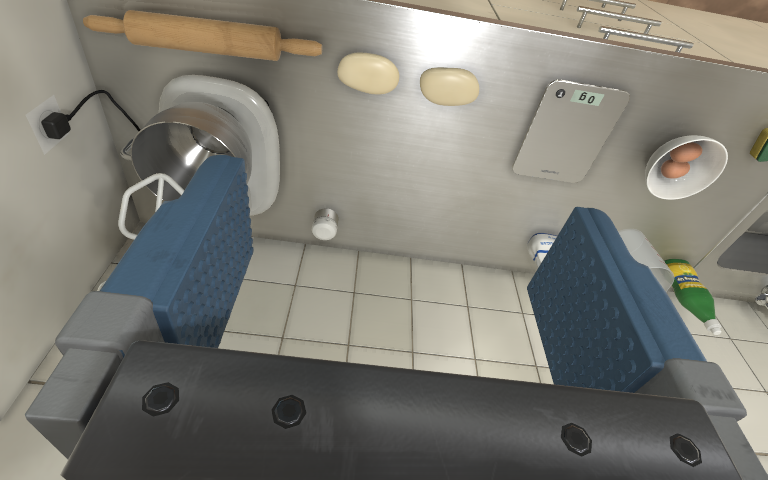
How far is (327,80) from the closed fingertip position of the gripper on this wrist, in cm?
77.6

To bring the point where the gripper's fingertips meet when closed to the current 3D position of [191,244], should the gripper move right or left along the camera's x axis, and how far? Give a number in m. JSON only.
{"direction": "left", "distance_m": 0.047}

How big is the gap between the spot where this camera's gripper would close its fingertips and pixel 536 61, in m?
0.79

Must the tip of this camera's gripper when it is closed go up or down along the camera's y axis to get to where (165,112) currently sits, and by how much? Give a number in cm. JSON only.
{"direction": "up", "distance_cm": 21.8}

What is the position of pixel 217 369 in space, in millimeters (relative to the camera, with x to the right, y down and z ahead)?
(-25, 19, 62)

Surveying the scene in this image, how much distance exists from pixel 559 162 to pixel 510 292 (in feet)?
1.24

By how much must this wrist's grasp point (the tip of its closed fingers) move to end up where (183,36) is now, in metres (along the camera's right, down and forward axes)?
(-0.356, -0.353, 0.597)

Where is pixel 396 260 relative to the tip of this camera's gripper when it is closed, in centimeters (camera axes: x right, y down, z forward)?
(2.8, 5.9, 101.6)

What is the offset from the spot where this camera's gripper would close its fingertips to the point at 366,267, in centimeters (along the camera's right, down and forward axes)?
(-5.3, 7.6, 98.0)

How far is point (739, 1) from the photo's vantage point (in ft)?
4.94

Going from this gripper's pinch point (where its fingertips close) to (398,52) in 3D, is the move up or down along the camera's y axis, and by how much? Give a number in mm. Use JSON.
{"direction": "up", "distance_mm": 352}

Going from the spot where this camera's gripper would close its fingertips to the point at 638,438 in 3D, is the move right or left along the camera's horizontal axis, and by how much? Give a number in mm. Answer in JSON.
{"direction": "right", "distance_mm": 33}

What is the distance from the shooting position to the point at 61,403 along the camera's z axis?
63 millimetres

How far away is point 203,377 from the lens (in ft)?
0.20

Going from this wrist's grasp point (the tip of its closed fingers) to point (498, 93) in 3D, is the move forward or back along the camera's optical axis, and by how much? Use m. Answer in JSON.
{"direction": "forward", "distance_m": 0.706}

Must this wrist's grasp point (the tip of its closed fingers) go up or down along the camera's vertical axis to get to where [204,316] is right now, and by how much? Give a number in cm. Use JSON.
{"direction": "down", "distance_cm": 2.1}

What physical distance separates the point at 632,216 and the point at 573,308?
1.09 metres

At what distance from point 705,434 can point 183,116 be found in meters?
0.79

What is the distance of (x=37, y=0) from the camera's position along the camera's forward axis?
2.257ft

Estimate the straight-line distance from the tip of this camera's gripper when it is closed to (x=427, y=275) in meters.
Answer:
1.00
